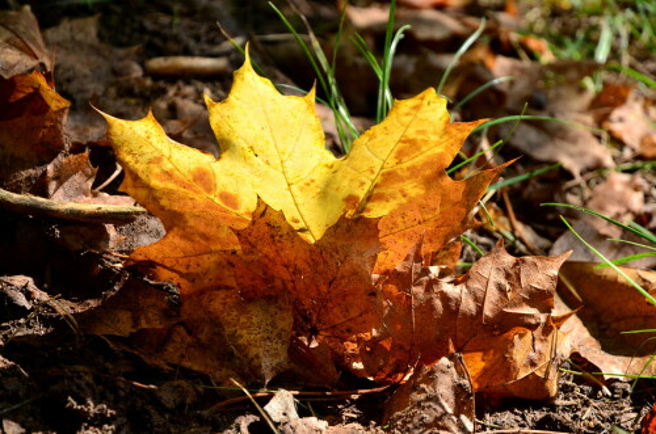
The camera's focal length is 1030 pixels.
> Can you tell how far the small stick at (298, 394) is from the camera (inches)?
Close to 12.5 inches.
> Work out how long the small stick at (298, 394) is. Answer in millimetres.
around 57 millimetres
